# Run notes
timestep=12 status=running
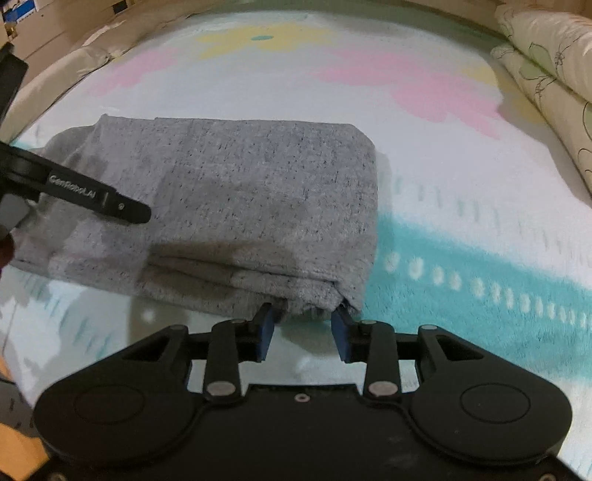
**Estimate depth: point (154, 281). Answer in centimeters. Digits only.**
15.7

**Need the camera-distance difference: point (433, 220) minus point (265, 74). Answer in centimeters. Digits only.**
-15.0

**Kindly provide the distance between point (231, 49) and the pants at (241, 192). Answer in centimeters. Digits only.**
47.0

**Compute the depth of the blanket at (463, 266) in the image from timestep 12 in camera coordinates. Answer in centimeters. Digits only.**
19.4

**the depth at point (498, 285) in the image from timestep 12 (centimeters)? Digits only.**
18.4

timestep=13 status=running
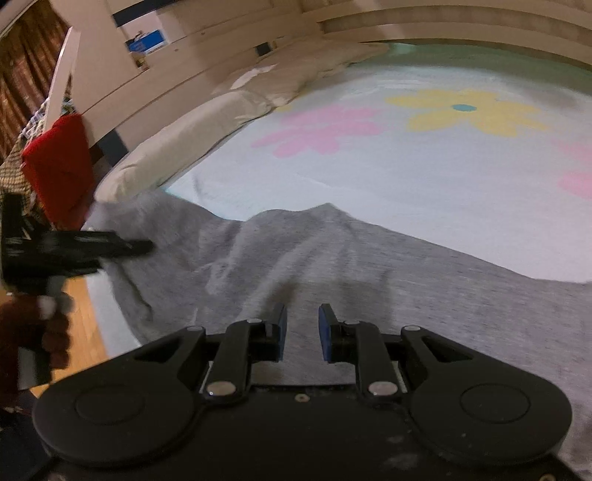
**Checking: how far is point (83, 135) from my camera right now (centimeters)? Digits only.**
63.6

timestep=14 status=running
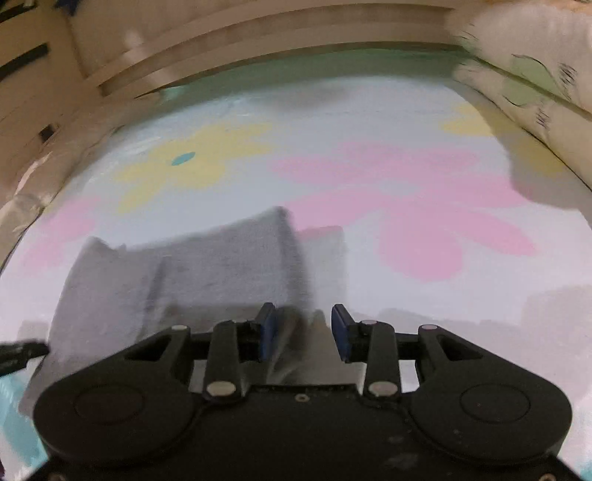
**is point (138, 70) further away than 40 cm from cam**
Yes.

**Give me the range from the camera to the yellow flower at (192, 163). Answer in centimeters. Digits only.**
41.1

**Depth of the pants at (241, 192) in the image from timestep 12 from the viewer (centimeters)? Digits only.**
17.8

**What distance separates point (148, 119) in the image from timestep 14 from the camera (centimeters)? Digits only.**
72.7

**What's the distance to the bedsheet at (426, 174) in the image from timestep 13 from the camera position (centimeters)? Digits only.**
34.9

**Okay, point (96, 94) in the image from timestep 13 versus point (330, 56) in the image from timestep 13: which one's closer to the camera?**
point (96, 94) in the image from timestep 13

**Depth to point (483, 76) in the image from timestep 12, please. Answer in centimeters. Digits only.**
41.4

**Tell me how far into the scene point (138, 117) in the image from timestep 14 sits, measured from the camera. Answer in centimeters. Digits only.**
80.3

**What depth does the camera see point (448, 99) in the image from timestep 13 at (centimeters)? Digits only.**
48.6

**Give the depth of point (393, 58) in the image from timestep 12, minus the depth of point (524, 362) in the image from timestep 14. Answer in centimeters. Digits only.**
28.2

